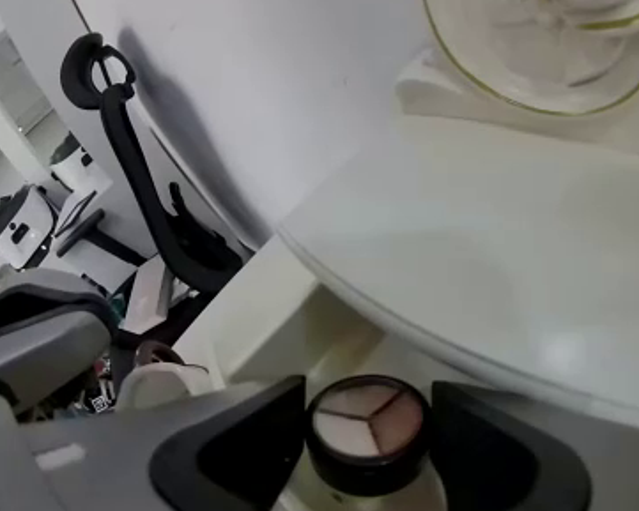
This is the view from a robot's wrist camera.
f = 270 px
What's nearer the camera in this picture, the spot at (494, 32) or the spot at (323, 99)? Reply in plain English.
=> Going with the spot at (494, 32).
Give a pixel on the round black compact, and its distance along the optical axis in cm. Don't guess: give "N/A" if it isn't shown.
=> (365, 425), 8.1 centimetres
